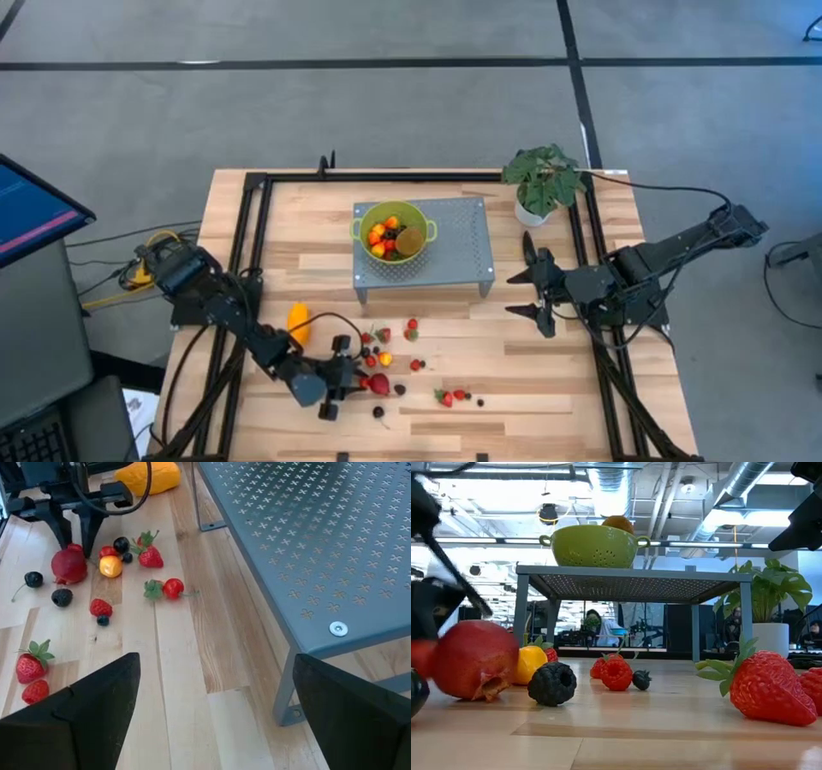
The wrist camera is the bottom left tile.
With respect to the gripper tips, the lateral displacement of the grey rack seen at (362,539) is 11 centimeters to the right.
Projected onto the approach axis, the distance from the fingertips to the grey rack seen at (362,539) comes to 10 centimeters.
